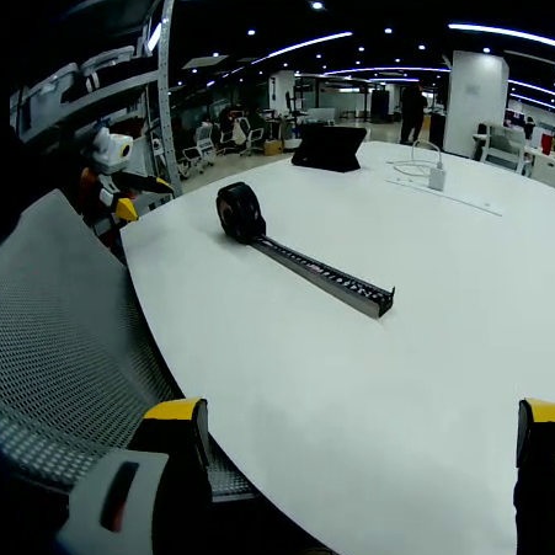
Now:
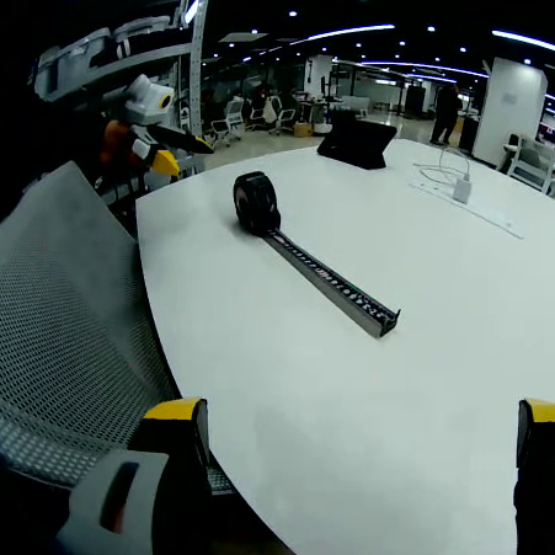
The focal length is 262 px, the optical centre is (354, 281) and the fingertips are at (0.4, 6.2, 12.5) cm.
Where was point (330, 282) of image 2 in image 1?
[322, 274]
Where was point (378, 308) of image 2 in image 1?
[373, 290]
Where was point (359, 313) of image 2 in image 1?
[355, 297]
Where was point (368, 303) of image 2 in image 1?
[362, 287]
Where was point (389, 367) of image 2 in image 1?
[388, 347]
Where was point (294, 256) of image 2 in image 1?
[284, 256]
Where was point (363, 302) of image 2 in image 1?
[357, 287]
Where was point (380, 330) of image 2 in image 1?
[378, 310]
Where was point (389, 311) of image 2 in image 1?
[384, 292]
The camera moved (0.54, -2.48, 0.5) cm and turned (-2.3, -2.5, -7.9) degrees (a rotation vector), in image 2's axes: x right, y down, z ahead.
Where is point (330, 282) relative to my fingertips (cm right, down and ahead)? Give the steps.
Match in image 1: (322, 274)
Lens distortion: small
Corrected for the turn = (322, 274) rotated by (2.3, 2.5, 7.9) degrees = (335, 260)
Shift in y = 260 - 282 = -22 px
Pixels from centre = 260 - 281 = -21 px
Depth = (focal length * move down - pixels from centre * move ahead) / shift = (262 * (-2.48) - (-21) * 0.5) / (-22) = (-649.76 - (-10.5)) / (-22) = -639.26 / (-22) = 29.1 cm
Right of the camera = (x - centre x) * depth / focal length = (330 - 354) * 29.1 / 262 = -2.7 cm
Down from the camera = (y - centre y) * depth / focal length = (282 - 281) * 29.1 / 262 = 0.1 cm
Offset = (right, down, depth) - fingertips = (-2.7, 0.1, 29.1) - (0.4, 6.2, 12.5) = (-3.1, -6.1, 16.6) cm
Is that point where the fingertips would close? no
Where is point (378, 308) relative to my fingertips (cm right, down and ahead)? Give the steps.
Match in image 1: (373, 290)
Lens distortion: small
Corrected for the turn = (373, 290) rotated by (2.3, 2.5, 7.9) degrees = (384, 283)
Shift in y = 283 - 308 = -25 px
Pixels from centre = 283 - 281 = 2 px
Depth = (focal length * move down - pixels from centre * move ahead) / shift = (262 * (-2.48) - 2 * 0.5) / (-25) = (-649.76 - 1) / (-25) = -650.76 / (-25) = 26.0 cm
Right of the camera = (x - centre x) * depth / focal length = (378 - 354) * 26.0 / 262 = 2.4 cm
Down from the camera = (y - centre y) * depth / focal length = (308 - 281) * 26.0 / 262 = 2.7 cm
Offset = (right, down, depth) - fingertips = (2.4, 2.7, 26.0) - (0.4, 6.2, 12.5) = (2.0, -3.5, 13.5) cm
Is that point where the fingertips would close? no
